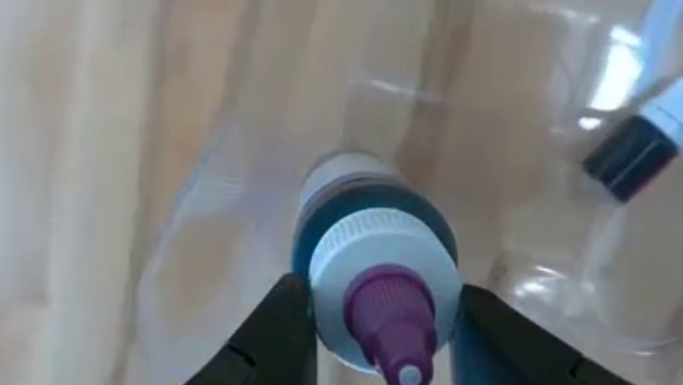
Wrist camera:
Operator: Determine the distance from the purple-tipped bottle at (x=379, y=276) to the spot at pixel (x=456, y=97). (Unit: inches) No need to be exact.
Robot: 5 in.
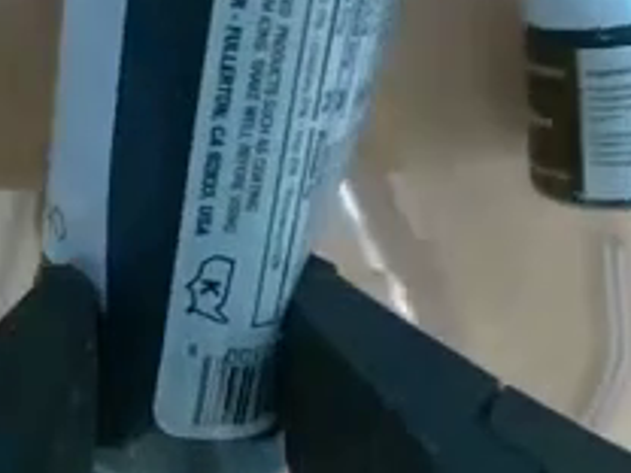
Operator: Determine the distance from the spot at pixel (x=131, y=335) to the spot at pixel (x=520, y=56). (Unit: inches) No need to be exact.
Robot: 3 in.
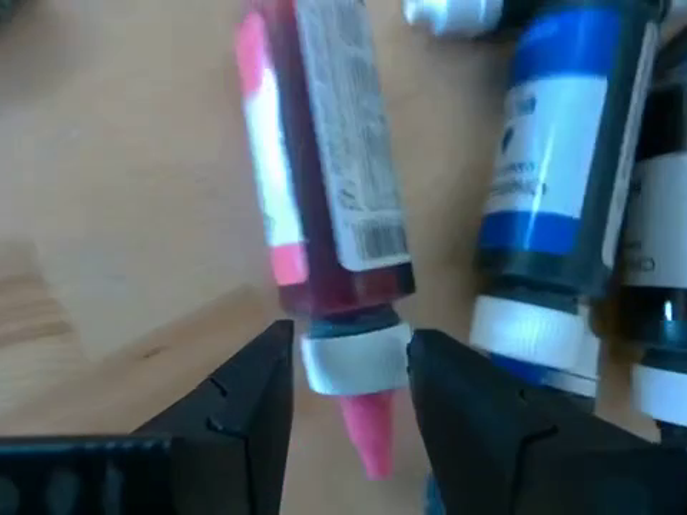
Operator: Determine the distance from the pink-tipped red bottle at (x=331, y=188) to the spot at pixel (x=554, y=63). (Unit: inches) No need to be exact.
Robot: 3 in.
